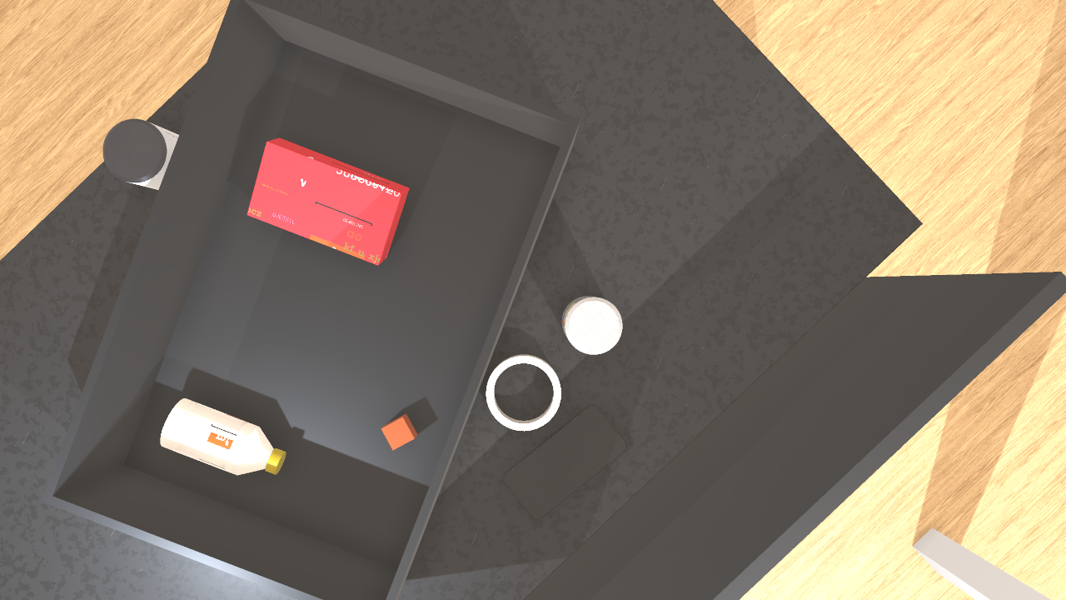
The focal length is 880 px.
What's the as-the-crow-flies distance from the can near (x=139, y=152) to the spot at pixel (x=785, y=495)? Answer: 34 inches
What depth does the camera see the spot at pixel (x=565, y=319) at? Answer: 41 inches
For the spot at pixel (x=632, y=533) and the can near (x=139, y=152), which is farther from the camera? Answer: the spot at pixel (x=632, y=533)
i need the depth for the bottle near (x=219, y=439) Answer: 42 inches
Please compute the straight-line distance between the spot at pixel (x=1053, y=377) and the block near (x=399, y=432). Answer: 67 inches
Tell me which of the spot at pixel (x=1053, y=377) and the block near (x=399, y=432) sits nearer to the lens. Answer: the block near (x=399, y=432)
